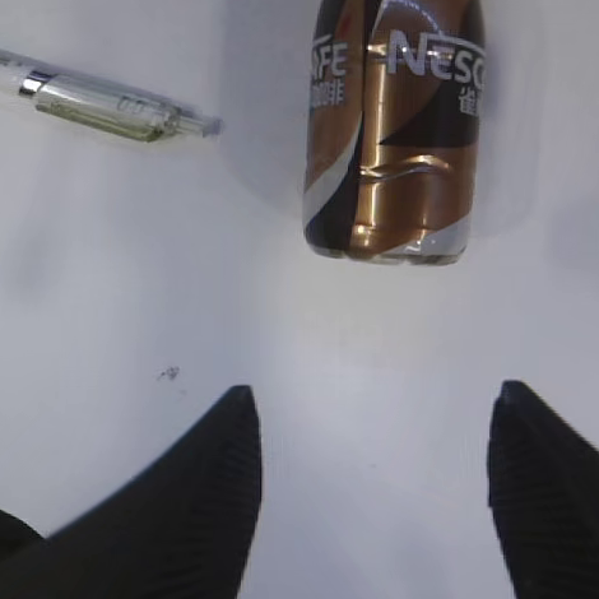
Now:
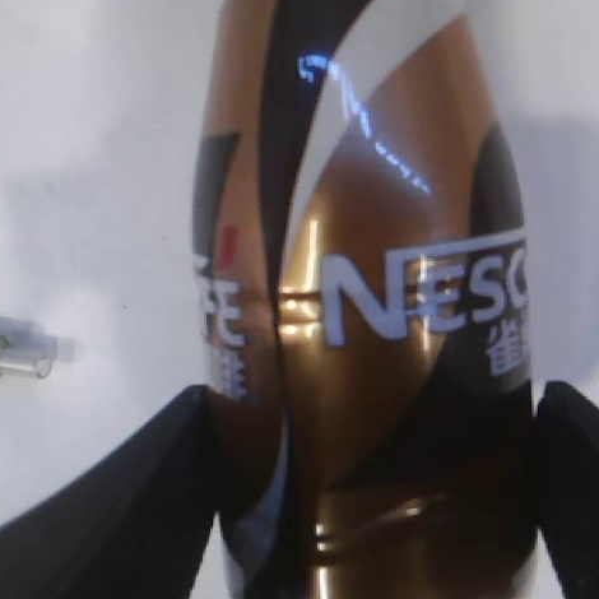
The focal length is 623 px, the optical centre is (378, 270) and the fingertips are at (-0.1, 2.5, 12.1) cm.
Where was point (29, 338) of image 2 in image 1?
[193, 114]
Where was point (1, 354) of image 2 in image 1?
[180, 119]
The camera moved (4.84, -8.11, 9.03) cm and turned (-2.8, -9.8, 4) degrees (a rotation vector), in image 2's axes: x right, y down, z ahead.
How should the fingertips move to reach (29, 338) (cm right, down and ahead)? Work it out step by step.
Same point in image 1: (193, 114)
Lens distortion: small
Without the rotation = (193, 114) rotated by (2.8, 9.8, -4) degrees = (292, 97)
Parallax in x = 292 - 29 = 263 px
Pixels from centre = 292 - 378 = -86 px
Depth = (focal length × move right - pixels from centre × move ahead) / parallax = (623 × 4.84 - (-86) × 9.03) / 263 = (3015.32 - (-776.58)) / 263 = 3791.9 / 263 = 14.4 cm
Right of the camera = (x - centre x) × depth / focal length = (29 - 378) × 14.4 / 623 = -8.1 cm
Down from the camera = (y - centre y) × depth / focal length = (338 - 270) × 14.4 / 623 = 1.6 cm
Offset = (right, down, depth) - fingertips = (-8.1, 1.6, 14.4) - (-0.1, 2.5, 12.1) = (-8.0, -0.9, 2.3) cm
Between the fingers? no
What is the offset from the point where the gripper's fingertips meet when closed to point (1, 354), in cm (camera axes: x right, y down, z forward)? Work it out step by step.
Same point in image 1: (180, 119)
Lens distortion: small
Without the rotation = (180, 119) rotated by (2.8, 9.8, -4) degrees = (280, 103)
Parallax in x = 280 - 1 = 279 px
Pixels from centre = 280 - 378 = -98 px
Depth = (focal length × move right - pixels from centre × move ahead) / parallax = (623 × 4.84 - (-98) × 9.03) / 279 = (3015.32 - (-884.94)) / 279 = 3900.26 / 279 = 14.0 cm
Right of the camera = (x - centre x) × depth / focal length = (1 - 378) × 14.0 / 623 = -8.5 cm
Down from the camera = (y - centre y) × depth / focal length = (354 - 270) × 14.0 / 623 = 1.9 cm
Offset = (right, down, depth) - fingertips = (-8.5, 1.9, 14.0) - (-0.1, 2.5, 12.1) = (-8.4, -0.6, 1.9) cm
Between the fingers? no
